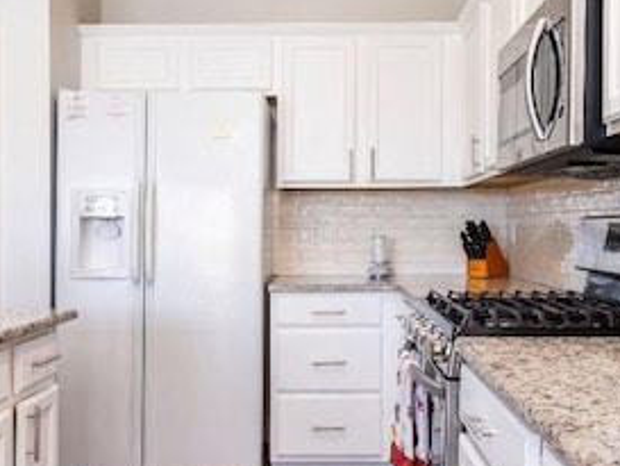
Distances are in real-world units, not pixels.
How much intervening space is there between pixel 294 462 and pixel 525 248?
1465 millimetres

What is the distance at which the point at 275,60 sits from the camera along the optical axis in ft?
12.4

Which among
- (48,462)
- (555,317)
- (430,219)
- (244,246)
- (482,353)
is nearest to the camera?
(482,353)

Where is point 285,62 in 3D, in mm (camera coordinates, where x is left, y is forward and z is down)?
(109, 3761, -807)

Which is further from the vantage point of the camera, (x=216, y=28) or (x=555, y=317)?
(x=216, y=28)

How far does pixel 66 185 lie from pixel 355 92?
1.37m

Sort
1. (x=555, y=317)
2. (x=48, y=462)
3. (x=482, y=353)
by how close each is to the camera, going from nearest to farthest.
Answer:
(x=482, y=353), (x=555, y=317), (x=48, y=462)

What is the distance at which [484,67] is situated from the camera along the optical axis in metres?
3.08

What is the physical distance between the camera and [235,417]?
134 inches

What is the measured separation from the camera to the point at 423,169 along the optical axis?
374 centimetres

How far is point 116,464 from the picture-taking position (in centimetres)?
342

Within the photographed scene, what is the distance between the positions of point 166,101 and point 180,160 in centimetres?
26

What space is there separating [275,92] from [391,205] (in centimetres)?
84

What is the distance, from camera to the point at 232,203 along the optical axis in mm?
3408

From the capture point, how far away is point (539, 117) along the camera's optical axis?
6.71ft

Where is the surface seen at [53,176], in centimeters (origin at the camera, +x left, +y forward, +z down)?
(109, 348, -24)

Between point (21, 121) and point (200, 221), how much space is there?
862 millimetres

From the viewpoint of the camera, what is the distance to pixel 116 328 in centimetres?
342

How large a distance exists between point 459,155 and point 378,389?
1168 millimetres

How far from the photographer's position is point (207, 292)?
11.2 feet

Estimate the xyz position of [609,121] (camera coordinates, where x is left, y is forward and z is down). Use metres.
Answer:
(-0.66, 1.68, -0.24)

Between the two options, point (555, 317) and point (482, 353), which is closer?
point (482, 353)

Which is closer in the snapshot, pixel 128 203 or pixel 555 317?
pixel 555 317
